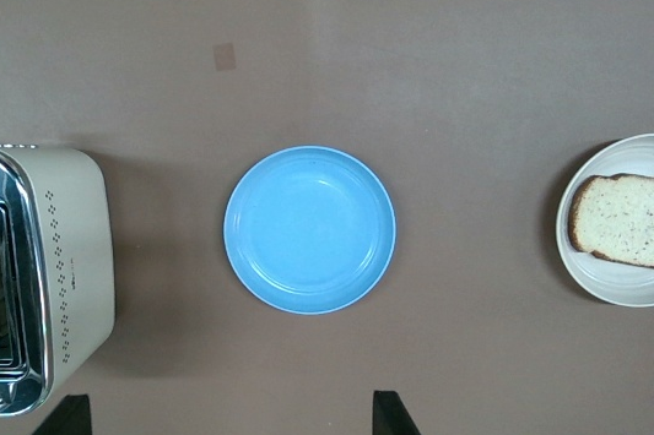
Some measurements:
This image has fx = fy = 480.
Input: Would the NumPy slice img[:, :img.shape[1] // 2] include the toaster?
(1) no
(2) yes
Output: (2)
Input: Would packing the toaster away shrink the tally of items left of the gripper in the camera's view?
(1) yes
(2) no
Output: (1)
